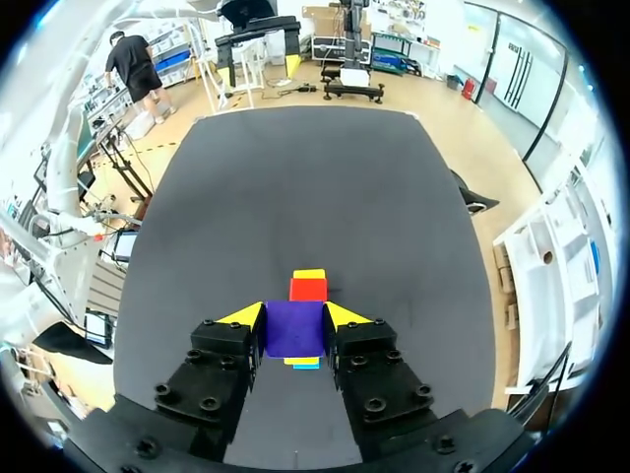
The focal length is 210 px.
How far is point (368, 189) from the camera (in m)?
0.350
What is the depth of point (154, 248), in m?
0.318
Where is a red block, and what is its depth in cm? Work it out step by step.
Location: (302, 290)
Opposite edges: (289, 289), (326, 289)
Span in pixels = 326 − 289 = 37 px
True span ≈ 2.9 cm
Distance = focal length × true span / span in pixels = 210 × 2.9 / 37 = 16.5 cm
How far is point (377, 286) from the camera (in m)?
0.268
